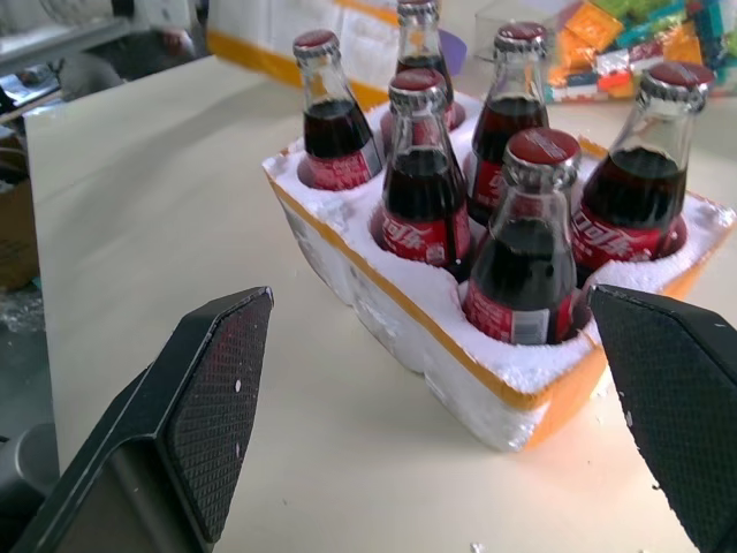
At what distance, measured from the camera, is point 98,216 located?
48.5 cm

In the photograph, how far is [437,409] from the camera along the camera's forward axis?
28.7cm

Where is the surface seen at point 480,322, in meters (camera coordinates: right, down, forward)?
(0.055, 0.022, 0.216)

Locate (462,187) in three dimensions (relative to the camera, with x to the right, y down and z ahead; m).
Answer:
(0.054, -0.049, 0.250)

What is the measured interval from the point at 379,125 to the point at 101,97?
0.590 meters

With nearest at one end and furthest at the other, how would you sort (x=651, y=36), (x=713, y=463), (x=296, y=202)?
(x=713, y=463), (x=296, y=202), (x=651, y=36)

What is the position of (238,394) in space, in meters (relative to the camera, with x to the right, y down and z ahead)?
(-0.022, 0.021, 0.080)

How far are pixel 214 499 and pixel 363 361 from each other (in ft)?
0.829

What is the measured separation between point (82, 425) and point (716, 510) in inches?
14.06

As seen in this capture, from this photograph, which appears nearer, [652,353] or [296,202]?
[652,353]

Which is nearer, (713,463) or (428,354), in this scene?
(713,463)

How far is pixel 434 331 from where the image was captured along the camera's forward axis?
8.86 inches

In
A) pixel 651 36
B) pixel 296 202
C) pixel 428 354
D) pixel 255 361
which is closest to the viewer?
pixel 255 361

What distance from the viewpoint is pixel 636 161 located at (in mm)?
212

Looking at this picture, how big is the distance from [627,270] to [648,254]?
19 millimetres

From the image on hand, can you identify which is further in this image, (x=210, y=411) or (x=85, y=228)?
(x=85, y=228)

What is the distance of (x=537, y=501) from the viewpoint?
0.244m

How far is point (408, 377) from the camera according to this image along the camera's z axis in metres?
0.305

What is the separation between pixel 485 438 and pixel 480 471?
19 millimetres

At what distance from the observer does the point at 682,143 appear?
20.5 centimetres

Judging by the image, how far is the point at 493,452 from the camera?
26.5 cm

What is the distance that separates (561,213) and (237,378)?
148mm

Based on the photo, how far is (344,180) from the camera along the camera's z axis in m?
0.304
